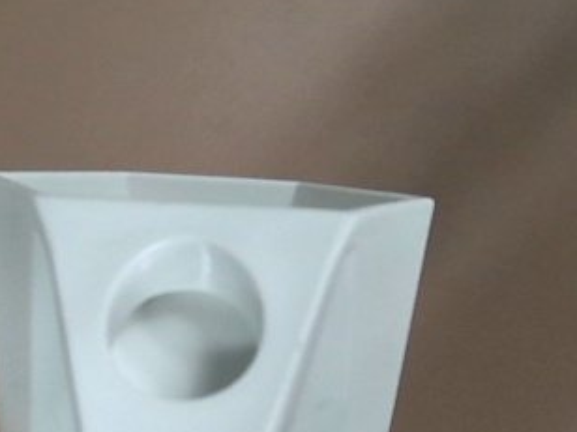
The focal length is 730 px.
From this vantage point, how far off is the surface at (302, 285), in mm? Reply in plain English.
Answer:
I'd say 118 millimeters.
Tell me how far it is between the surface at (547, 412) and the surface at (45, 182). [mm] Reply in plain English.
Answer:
Close to 520 millimeters.
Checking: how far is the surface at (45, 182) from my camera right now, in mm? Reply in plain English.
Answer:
153 millimeters.
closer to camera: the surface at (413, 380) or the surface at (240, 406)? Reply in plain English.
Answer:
The surface at (240, 406).
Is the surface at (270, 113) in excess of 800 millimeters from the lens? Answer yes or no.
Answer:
No
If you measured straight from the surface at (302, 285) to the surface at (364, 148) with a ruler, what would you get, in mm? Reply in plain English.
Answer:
They're about 455 millimeters apart.
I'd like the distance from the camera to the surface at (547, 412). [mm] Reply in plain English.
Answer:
576 millimeters, roughly.
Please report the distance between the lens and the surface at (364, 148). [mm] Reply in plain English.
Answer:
Close to 565 millimeters.
